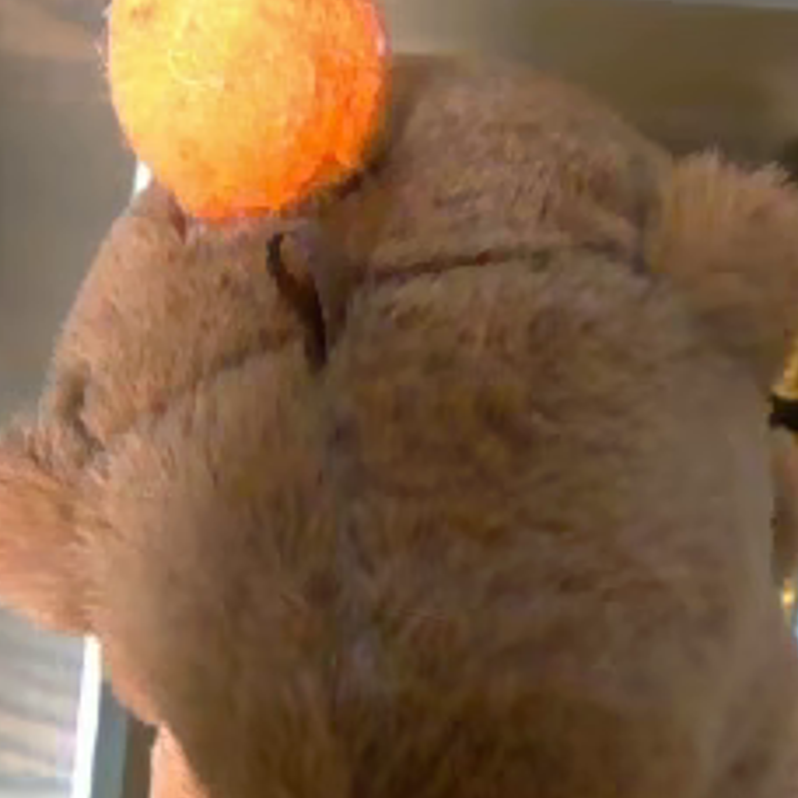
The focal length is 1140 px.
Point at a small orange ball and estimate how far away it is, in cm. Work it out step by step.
Pixel: (243, 19)
Opposite edges: (114, 108), (384, 35)
Size in pixels = √((384 − 114)² + (108 − 35)²) = 280 px
Real size ≈ 2.0 cm
Distance from the camera = focal length × real size / size in pixels = 1140 × 2.0 / 280 = 8.1 cm
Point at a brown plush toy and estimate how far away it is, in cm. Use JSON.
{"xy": [397, 488], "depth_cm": 7.1}
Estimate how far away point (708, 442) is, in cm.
7.7
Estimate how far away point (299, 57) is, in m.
0.077
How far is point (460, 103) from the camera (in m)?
0.084
